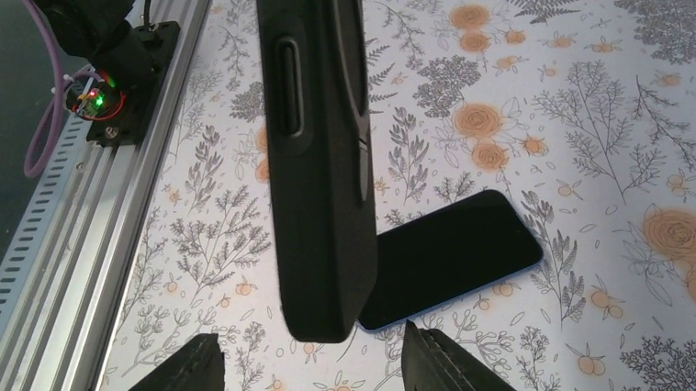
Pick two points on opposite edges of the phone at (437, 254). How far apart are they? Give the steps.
Physical size ≈ 6.9 cm
Endpoints: (421, 216), (455, 297)
Size in pixels = √((455 − 421)² + (297 − 216)²) = 88 px
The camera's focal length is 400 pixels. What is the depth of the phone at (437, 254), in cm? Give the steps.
Depth = focal length × physical size / size in pixels = 400 × 6.9 / 88 = 31.4 cm
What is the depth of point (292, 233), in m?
0.077
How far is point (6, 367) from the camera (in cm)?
34.1
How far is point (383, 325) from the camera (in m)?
0.290
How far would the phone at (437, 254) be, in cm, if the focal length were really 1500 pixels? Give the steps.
Depth = focal length × physical size / size in pixels = 1500 × 6.9 / 88 = 117.6 cm
